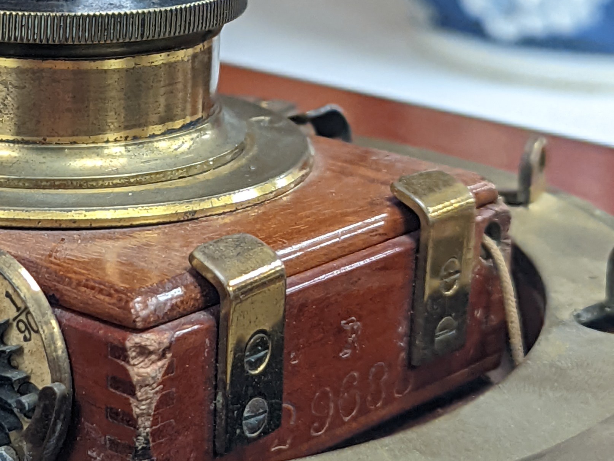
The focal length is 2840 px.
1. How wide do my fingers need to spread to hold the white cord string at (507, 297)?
0.002 m.
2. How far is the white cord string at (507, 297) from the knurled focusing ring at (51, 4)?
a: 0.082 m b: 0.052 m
a
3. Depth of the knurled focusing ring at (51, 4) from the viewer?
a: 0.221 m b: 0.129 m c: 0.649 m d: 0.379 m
d
